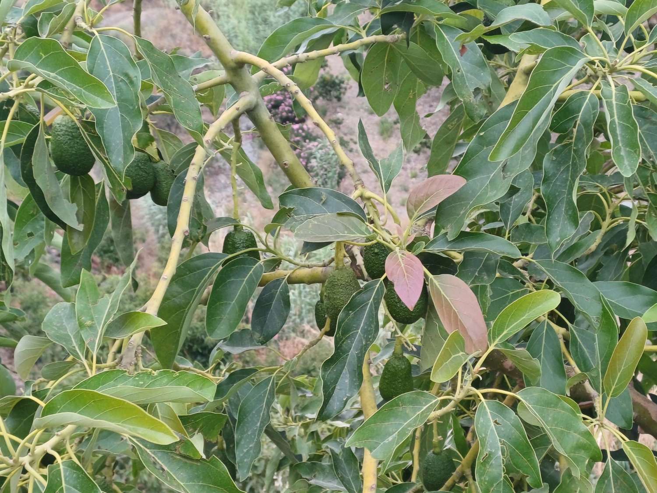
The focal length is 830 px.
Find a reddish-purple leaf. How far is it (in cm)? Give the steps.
Location: (459, 310)
Edge pixels: (437, 275), (484, 350)
Size in the image = √((484 - 437)² + (350 - 275)²) = 89 px
Real size ≈ 10.4 cm
Distance = focal length · real size / size in the image = 830 · 10.4 / 89 = 97.0 cm
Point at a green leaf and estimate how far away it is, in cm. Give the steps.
Location: (567, 171)
Edge pixels: (551, 250), (585, 92)
Size in the image = √((585 - 551)² + (250 - 92)²) = 162 px
Real size ≈ 21.2 cm
Distance = focal length · real size / size in the image = 830 · 21.2 / 162 = 108.6 cm
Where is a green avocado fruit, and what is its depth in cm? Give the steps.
Location: (69, 148)
Edge pixels: (57, 117), (81, 175)
Size in the image = √((81 - 57)² + (175 - 117)²) = 63 px
Real size ≈ 8.6 cm
Distance = focal length · real size / size in the image = 830 · 8.6 / 63 = 113.3 cm
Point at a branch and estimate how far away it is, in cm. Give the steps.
Location: (184, 218)
Edge pixels: (125, 366), (243, 96)
Size in the image = √((243 - 125)² + (366 - 96)²) = 295 px
Real size ≈ 34.8 cm
Distance = focal length · real size / size in the image = 830 · 34.8 / 295 = 97.9 cm
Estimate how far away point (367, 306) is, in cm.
105.2
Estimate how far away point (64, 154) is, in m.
1.137
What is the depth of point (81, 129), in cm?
112.9
